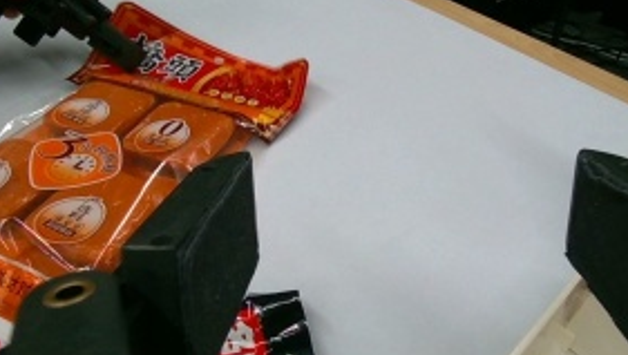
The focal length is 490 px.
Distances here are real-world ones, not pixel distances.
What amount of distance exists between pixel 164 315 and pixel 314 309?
0.204 metres

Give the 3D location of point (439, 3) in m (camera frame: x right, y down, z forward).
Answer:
(0.149, -0.208, 0.554)

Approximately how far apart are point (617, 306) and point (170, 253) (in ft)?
0.235

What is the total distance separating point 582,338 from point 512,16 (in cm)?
190.1

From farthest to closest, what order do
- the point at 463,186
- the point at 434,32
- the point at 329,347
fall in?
the point at 434,32, the point at 463,186, the point at 329,347

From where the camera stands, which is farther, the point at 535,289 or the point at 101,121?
the point at 101,121

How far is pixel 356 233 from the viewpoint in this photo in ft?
0.991

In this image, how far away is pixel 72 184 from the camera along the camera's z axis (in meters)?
0.306

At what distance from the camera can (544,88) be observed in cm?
41.1

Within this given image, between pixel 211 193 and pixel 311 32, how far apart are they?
43.0cm

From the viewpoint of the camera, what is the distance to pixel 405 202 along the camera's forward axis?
319 millimetres

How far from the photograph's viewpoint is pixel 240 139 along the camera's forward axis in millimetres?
359

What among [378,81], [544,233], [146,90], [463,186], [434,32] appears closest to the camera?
[544,233]

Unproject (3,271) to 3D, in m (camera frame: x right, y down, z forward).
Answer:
(-0.161, 0.048, 0.277)

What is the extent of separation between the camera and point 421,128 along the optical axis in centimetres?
37.3

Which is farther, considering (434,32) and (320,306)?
(434,32)

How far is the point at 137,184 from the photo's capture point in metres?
0.309

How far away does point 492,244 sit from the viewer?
0.292 metres

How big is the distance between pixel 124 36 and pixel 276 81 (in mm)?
130

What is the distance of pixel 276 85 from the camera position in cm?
40.2

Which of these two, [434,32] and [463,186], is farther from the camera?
[434,32]

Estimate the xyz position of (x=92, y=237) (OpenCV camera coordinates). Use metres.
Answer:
(-0.118, 0.032, 0.279)

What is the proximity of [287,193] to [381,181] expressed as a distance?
0.210 ft
